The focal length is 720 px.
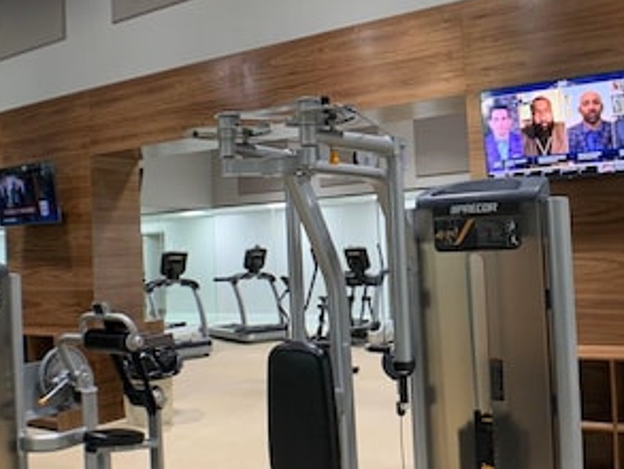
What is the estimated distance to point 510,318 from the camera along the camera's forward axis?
3173 mm

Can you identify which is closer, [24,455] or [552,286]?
[552,286]

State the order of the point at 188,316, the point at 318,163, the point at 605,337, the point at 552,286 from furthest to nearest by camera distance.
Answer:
the point at 188,316
the point at 605,337
the point at 552,286
the point at 318,163

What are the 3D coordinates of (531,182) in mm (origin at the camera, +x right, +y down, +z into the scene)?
(953, -228, 3104)

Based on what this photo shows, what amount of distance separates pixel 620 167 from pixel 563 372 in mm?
1747

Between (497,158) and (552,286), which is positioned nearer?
(552,286)

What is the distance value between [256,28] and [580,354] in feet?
11.6

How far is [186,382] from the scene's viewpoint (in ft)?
28.6

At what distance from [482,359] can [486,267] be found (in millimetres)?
409

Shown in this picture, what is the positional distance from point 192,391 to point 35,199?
2737 mm

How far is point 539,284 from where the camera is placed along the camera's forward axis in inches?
122

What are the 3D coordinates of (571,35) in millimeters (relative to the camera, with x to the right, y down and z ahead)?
(1627, -1247, 4454)

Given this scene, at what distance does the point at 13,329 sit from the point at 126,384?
2.60 feet

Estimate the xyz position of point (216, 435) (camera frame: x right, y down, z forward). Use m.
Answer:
(-0.81, 1.71, 6.19)

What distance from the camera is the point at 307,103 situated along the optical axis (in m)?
2.51

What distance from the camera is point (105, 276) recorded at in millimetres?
6892

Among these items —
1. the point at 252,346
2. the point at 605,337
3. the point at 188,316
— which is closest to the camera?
the point at 605,337

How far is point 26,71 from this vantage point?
752cm

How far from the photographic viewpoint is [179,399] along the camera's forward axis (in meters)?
7.78

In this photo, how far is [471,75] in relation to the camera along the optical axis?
480cm

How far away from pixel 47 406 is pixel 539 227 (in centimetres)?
348

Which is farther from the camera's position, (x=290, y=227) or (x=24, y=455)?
(x=24, y=455)

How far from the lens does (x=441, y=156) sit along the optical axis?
9692 millimetres
